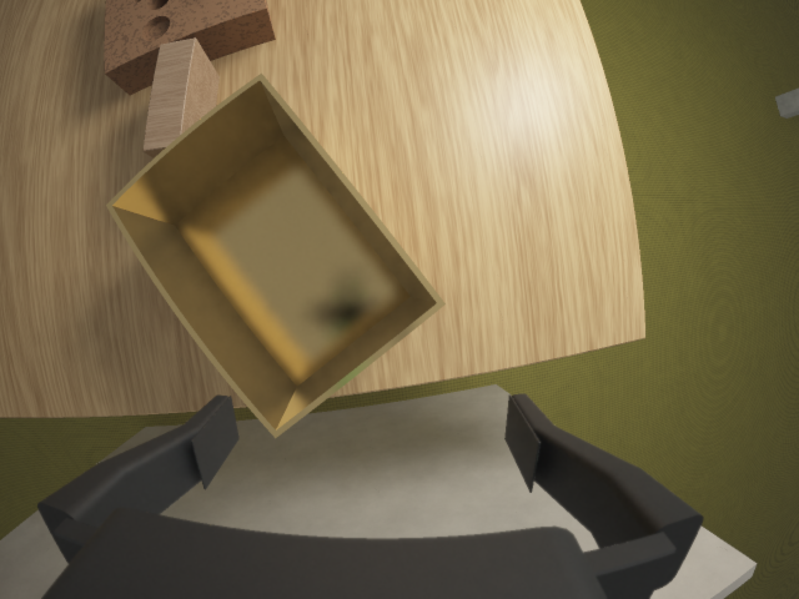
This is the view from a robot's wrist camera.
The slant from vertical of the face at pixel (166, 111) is 90 deg.
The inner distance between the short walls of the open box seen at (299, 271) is 7.9 inches.
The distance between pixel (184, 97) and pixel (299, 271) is 7.5 inches.
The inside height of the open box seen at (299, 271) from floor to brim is 4.6 inches.
